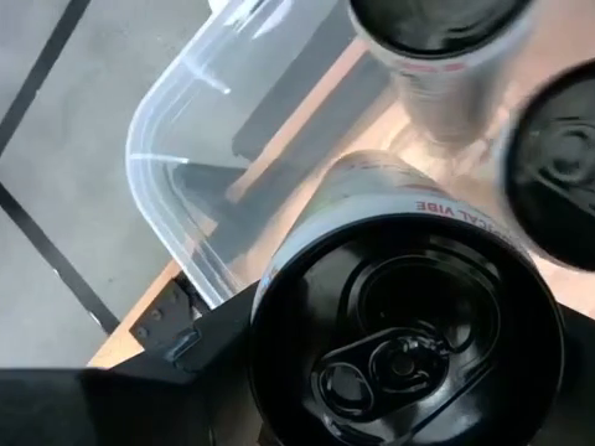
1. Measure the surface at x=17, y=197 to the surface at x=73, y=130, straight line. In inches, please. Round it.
Around 15 in.
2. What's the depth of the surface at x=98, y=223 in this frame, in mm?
It's roughly 1480 mm from the lens.
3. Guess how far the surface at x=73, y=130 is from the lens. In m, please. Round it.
The surface at x=73, y=130 sits about 1.50 m away.
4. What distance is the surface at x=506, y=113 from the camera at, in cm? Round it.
About 23 cm from the camera.
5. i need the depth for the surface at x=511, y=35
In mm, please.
That's 105 mm.
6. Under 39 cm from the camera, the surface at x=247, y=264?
Yes
